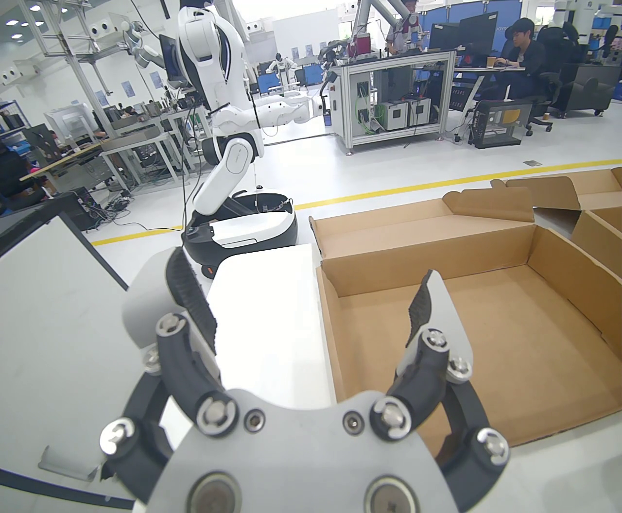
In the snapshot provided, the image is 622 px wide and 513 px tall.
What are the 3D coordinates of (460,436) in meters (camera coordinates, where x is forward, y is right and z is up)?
(0.066, 0.047, -0.053)

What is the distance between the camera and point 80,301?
1.333ft

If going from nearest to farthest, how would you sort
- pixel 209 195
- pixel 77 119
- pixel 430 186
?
pixel 209 195 < pixel 430 186 < pixel 77 119

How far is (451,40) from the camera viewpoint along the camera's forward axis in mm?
2327

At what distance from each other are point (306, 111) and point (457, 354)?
1.112 meters

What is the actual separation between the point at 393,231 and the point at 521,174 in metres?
2.377

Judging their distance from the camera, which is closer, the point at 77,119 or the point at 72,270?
the point at 72,270

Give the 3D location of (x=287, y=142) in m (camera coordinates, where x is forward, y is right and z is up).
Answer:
(3.682, -0.253, 1.869)

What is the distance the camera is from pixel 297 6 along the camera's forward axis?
3.836 meters

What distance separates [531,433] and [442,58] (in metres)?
3.347

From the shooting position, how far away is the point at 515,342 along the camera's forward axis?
25.0 cm

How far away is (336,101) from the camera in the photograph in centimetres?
276.5

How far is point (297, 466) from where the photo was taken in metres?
0.049

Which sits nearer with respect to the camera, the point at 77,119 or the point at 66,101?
the point at 77,119

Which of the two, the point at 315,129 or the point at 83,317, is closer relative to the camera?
the point at 83,317

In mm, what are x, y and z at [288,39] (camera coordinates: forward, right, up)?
(4046, -275, 4036)

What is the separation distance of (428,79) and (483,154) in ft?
4.173

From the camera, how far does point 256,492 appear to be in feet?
0.147

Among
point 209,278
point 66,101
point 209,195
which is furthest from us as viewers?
point 66,101

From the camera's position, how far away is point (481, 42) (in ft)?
6.641

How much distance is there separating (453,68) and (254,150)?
103.29 inches

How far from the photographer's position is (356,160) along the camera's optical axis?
2.702 metres

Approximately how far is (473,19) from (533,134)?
4.702 feet
